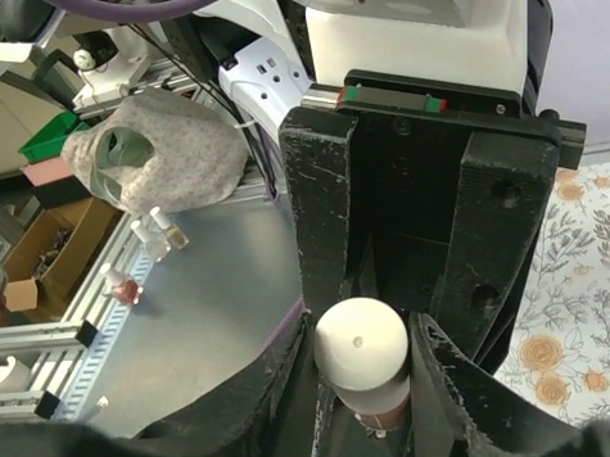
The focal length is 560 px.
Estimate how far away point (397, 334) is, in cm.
13.0
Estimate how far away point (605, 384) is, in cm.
48.4
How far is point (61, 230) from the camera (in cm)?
225.3
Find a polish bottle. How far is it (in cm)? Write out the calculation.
Location: (123, 286)
Edges: (101, 271), (138, 299)
Size in the image = sqrt((138 - 101)**2 + (299 - 271)**2) = 46 px
Actual size ~ 6.0 cm
Depth = focal length * actual size / size in the image = 560 * 6.0 / 46 = 73.0 cm
